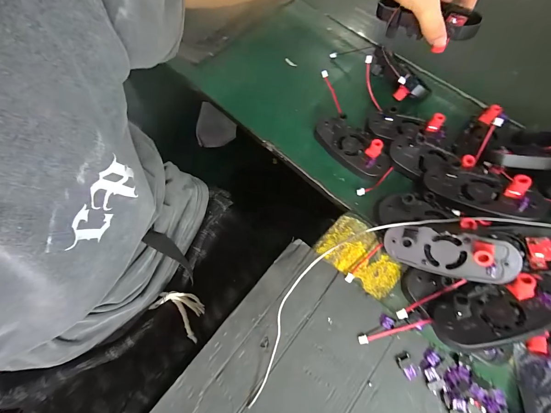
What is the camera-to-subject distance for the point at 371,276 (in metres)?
0.319

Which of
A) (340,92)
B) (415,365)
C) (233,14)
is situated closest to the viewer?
(415,365)

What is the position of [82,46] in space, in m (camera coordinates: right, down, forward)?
(-0.113, -0.094, 0.161)

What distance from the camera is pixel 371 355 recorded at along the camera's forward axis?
0.280 meters

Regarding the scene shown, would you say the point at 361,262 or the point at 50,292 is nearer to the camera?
the point at 50,292

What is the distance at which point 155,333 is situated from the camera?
37.1 cm

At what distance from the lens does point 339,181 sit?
14.72 inches

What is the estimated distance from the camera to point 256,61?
1.548 feet

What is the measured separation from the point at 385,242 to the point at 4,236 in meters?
0.318

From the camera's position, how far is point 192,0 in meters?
0.306

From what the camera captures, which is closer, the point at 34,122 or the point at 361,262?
the point at 34,122

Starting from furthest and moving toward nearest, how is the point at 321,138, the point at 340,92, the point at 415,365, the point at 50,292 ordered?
the point at 340,92
the point at 321,138
the point at 415,365
the point at 50,292

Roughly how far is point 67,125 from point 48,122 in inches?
0.40

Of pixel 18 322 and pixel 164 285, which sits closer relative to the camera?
pixel 18 322

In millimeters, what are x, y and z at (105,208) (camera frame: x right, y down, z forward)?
(-146, 1, 236)

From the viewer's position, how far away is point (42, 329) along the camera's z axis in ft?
0.895

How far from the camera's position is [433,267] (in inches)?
11.23

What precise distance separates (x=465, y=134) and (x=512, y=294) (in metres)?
0.223

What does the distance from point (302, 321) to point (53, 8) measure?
30.7 cm

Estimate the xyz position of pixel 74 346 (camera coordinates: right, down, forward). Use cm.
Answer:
(-24.5, 17.1, 33.4)

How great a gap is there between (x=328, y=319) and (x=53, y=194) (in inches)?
10.55

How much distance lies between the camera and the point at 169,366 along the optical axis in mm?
375

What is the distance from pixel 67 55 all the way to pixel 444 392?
0.398 m
